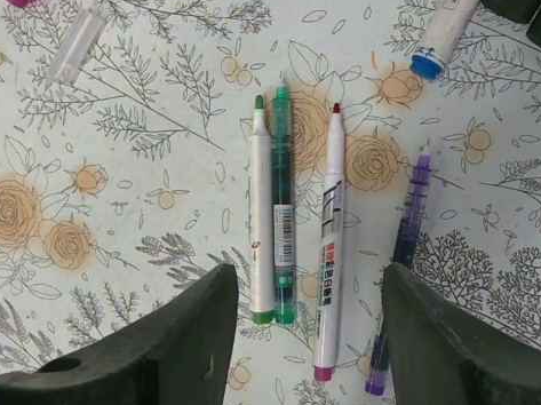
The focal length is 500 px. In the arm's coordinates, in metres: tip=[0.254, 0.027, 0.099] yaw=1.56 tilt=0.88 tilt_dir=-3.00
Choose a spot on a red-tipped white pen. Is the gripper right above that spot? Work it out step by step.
Red-tipped white pen: at (331, 230)
Going straight down, the gripper lands at: (348, 249)
Offset right in the picture ≈ -0.007 m
Offset up in the picture ≈ 0.009 m
Picture right, in the arm's axes = (cos(yaw), sin(yaw)) = (cos(1.56), sin(1.56)) = (0.011, 1.000)
Picture up, in the arm's axes = (-sin(yaw), cos(yaw)) = (-1.000, 0.011)
Move = offset right * picture right + offset up * picture up = -0.007 * (0.011, 1.000) + 0.009 * (-1.000, 0.011) = (-0.009, -0.007) m
New position = tip + move = (0.254, 0.027) + (-0.009, -0.007) = (0.245, 0.020) m
Length of the move = sqrt((-0.009)^2 + (-0.007)^2) = 0.011 m
Lined up (within 0.02 m)? 0.011 < 0.02, so yes
